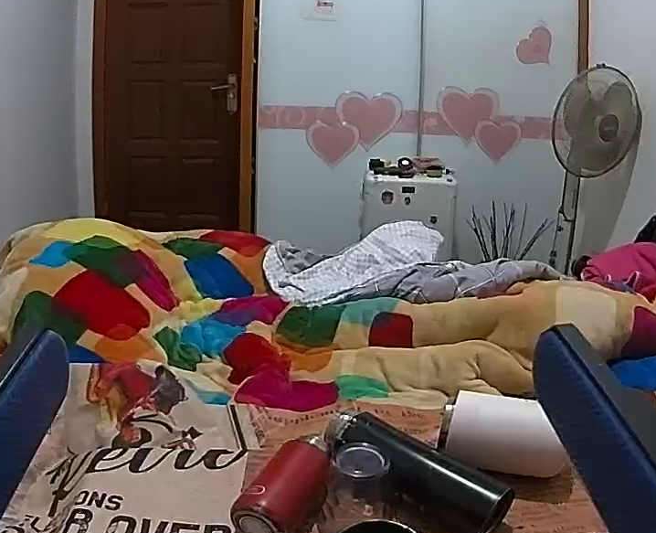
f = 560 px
depth from camera for the red flask at 280,488
Answer: About 0.49 m
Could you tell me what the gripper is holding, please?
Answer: Nothing; its jaws are open and empty.
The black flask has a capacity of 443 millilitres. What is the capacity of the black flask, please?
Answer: 443 millilitres
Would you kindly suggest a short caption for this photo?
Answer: Bottles in front of a patchwork quilt
Is pixel 10,5 or pixel 77,276 the nearer one?
Answer: Pixel 77,276
How far back from the white flask at 500,434 is the colourful quilt at 255,303 along the optical axis?
Answer: About 0.59 m
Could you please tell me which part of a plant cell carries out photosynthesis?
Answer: The chloroplast
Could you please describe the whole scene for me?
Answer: This is a bedroom with a rumpled, multicoloured patchwork quilt spread across the middle of the view. In the foreground, several bottle-like containers lie or stand on a printed surface between two dark blue gripper jaws. Behind the quilt are a brown door, pale sliding panels decorated with pink hearts, a white suitcase-like object and a standing fan.
What's the z-distance of the black flask at 423,471 from the camera?
Answer: About 0.52 m
